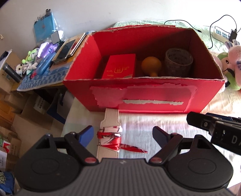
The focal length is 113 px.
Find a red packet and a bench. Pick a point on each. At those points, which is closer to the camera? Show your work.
Red packet: pixel (119, 66), depth ≈ 30.2 cm
Bench: pixel (43, 79), depth ≈ 45.5 cm
Depths: 30.2 < 45.5
Closer to the camera: red packet
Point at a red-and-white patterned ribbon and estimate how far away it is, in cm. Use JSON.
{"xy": [110, 139], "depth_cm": 22.2}
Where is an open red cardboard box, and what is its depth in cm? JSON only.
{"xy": [150, 93], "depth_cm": 18.9}
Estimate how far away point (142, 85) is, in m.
0.17
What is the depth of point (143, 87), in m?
0.18
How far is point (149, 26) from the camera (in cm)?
24.7
